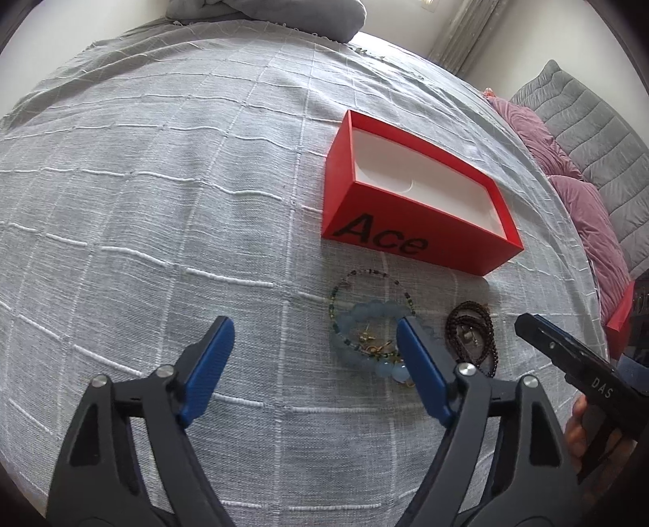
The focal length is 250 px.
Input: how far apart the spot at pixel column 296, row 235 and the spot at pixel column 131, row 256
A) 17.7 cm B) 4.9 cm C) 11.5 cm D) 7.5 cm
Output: C)
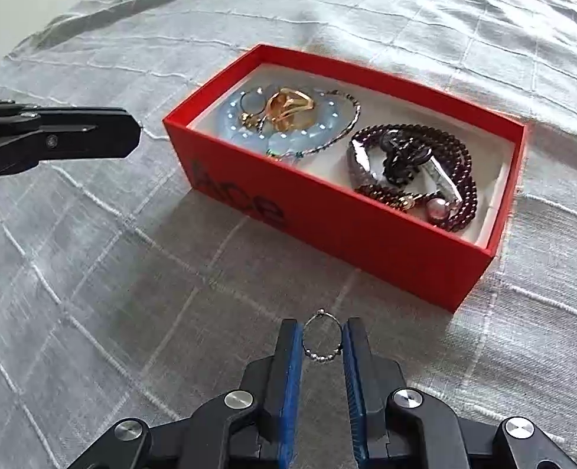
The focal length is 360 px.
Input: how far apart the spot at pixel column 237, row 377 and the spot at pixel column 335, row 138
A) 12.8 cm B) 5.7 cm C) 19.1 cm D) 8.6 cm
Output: A)
